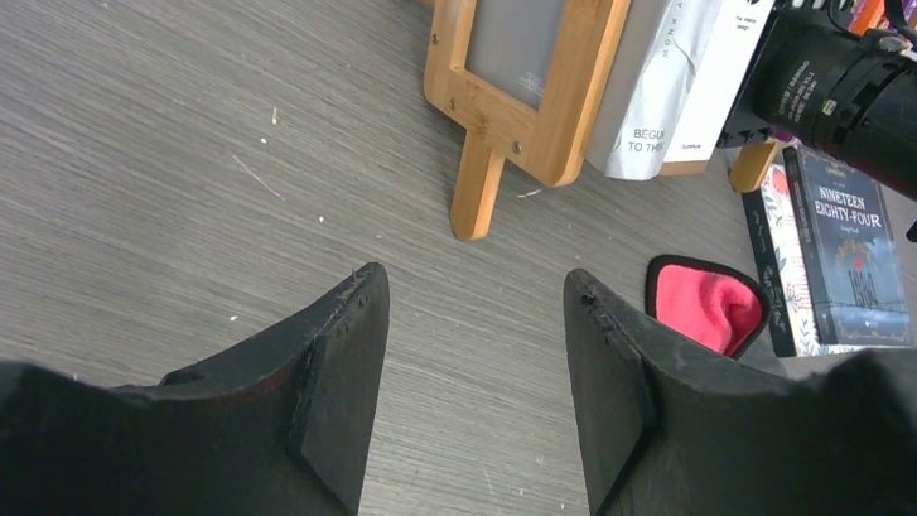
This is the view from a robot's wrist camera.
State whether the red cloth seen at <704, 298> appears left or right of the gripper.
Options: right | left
right

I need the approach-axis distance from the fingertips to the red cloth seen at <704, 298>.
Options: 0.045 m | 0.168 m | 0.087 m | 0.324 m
0.168 m

